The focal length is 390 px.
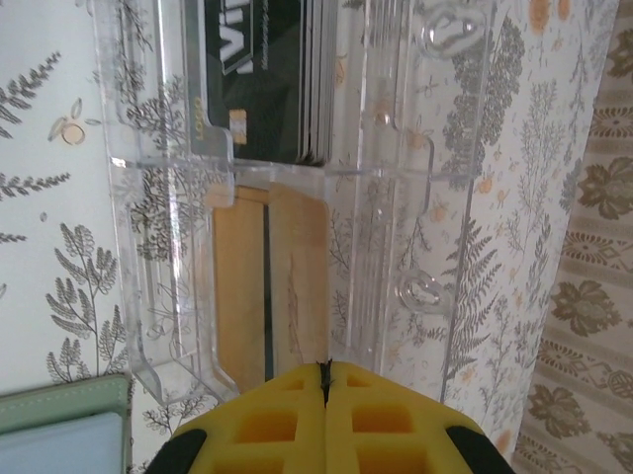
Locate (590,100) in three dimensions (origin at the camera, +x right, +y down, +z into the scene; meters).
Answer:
(0.275, -0.138, 0.387)

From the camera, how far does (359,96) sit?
21.8 centimetres

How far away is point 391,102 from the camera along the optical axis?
9.19 inches

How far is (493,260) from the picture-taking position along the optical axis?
0.35 m

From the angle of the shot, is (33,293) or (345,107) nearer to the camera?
(33,293)

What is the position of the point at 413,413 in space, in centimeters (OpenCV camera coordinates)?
(1.7, 3.1, 6.7)

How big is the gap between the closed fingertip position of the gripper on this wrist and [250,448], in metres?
0.04

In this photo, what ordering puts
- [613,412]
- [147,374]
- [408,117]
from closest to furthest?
[147,374], [408,117], [613,412]

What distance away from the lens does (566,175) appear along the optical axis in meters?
0.39

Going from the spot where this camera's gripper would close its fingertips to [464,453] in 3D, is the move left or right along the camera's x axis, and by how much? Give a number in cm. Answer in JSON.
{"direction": "right", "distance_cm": 2.0}

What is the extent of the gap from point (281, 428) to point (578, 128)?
0.44 m

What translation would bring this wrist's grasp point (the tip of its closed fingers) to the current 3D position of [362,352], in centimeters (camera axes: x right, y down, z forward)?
(2.9, 4.6, 17.8)

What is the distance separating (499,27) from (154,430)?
34.0 cm

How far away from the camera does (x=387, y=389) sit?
76mm

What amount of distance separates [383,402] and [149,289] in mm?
137

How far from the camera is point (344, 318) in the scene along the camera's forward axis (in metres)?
0.25

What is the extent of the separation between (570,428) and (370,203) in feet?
1.46

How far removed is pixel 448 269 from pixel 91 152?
0.26 meters

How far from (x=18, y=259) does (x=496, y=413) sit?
1.512ft

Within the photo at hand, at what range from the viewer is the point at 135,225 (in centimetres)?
16.6

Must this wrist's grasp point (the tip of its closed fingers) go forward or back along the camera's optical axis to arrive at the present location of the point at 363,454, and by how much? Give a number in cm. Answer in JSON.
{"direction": "back", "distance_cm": 3.5}

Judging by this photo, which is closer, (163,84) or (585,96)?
(163,84)

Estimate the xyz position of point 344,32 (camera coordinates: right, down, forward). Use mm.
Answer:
(13, -109, 204)

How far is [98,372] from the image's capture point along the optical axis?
0.17 m

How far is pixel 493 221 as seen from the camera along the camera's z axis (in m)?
0.33

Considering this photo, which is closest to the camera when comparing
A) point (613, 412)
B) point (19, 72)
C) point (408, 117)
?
point (19, 72)

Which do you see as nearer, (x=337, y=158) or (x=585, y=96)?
(x=337, y=158)
